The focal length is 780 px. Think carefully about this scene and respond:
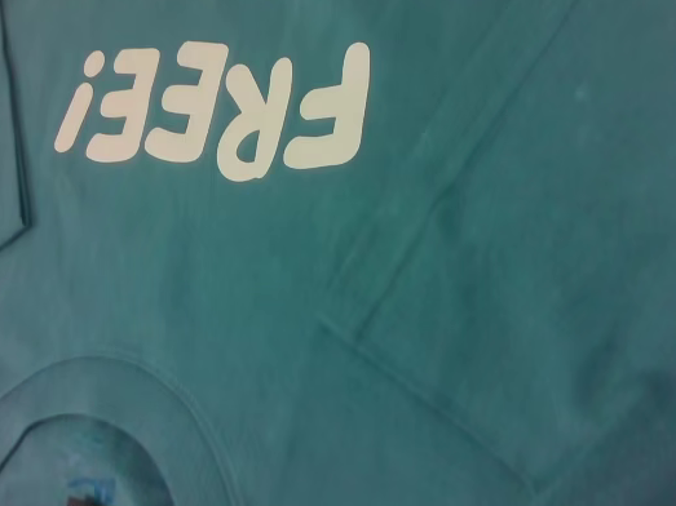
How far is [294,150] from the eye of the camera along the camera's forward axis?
301mm

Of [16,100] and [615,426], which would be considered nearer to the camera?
[615,426]

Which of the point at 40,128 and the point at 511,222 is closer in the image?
the point at 511,222

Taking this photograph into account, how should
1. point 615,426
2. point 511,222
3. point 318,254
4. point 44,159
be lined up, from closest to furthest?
point 615,426 → point 511,222 → point 318,254 → point 44,159

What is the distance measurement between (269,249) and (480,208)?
0.085 meters

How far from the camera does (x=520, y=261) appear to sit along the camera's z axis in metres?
0.241

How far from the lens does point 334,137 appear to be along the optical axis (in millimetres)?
292

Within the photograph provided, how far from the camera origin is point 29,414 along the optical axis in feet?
1.138

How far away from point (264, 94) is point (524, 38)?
0.109 meters

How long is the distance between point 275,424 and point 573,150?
0.446 ft

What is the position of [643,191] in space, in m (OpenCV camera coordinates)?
(0.088, -0.018, 0.226)

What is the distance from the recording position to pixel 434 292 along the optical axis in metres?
0.254

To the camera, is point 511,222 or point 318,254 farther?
point 318,254

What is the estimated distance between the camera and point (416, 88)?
0.277 metres

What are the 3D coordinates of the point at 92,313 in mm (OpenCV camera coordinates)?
(-106, 26, 341)

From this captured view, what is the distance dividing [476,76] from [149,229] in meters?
0.154

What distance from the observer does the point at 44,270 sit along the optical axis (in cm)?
36.6

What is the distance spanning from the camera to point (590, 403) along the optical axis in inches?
8.65

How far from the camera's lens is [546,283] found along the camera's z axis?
23.5 cm

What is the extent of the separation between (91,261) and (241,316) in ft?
0.305

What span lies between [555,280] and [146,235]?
179 mm

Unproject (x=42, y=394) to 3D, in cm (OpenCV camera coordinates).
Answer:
(-12.8, 6.1, 34.5)

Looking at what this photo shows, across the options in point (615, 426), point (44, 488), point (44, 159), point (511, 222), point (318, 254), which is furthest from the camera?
point (44, 159)
